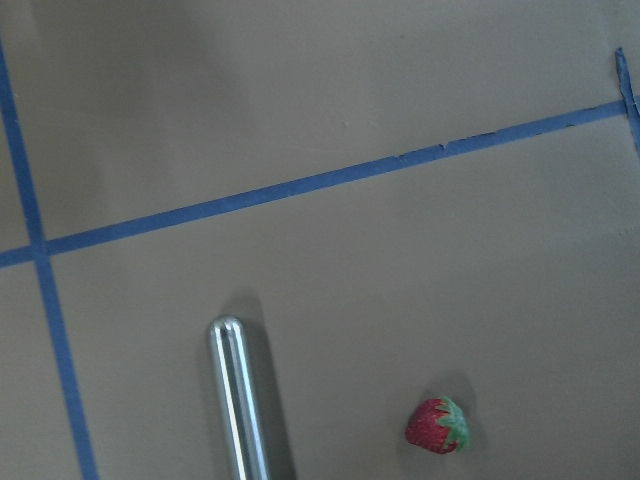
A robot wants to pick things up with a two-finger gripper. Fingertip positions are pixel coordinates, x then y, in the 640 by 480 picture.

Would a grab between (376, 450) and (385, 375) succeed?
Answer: No

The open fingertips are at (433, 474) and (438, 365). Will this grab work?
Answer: Yes

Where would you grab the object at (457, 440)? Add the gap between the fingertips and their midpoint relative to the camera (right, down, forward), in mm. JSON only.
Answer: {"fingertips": [[394, 454], [465, 389]], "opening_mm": 59, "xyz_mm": [68, 111, 289]}

